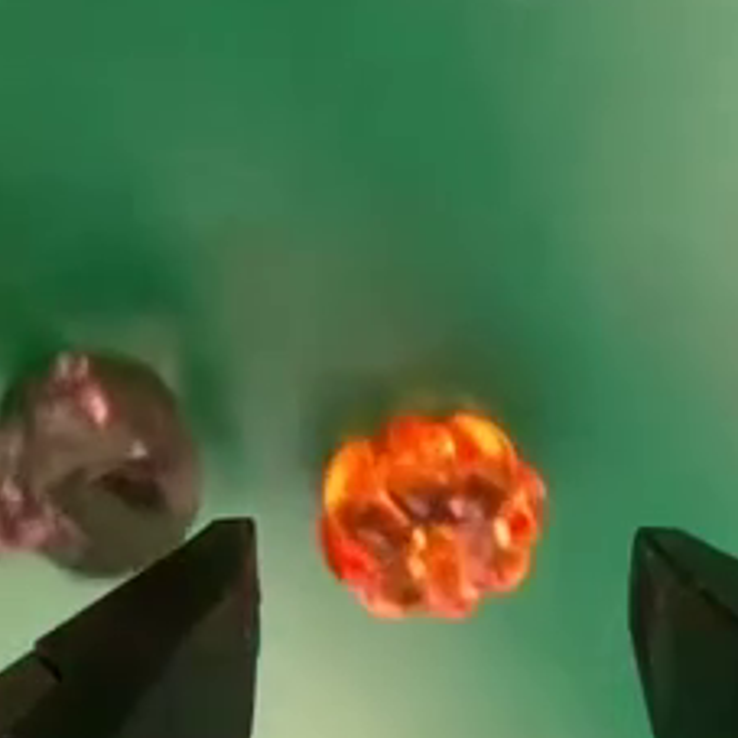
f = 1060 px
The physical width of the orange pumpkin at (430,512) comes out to 0.023 m.
